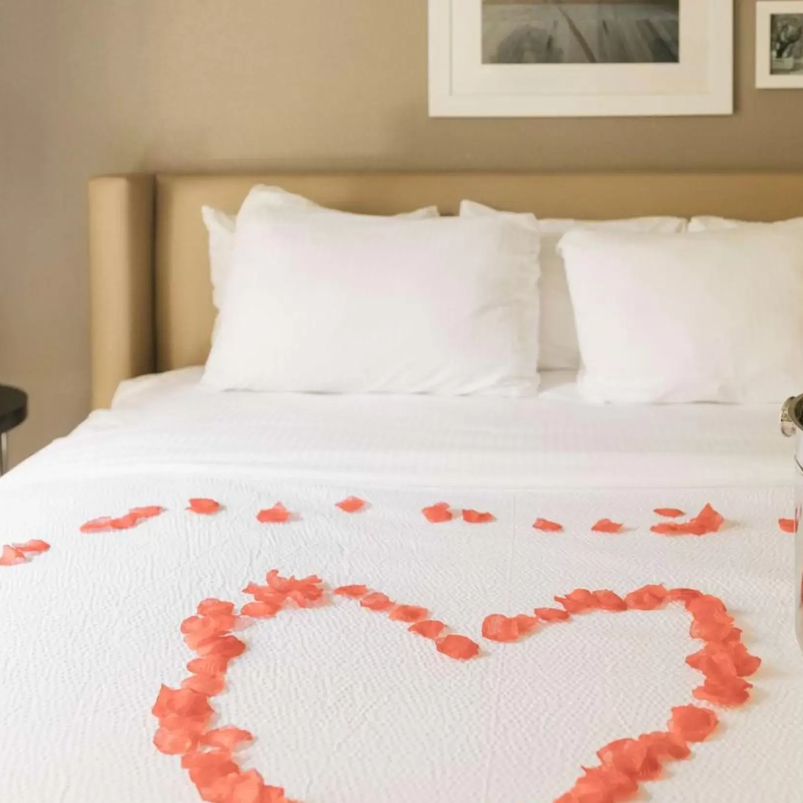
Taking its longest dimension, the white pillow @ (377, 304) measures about 0.57 m.
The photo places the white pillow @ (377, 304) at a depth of 3.30 m.
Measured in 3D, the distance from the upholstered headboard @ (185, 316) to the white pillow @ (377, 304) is 0.64 m.
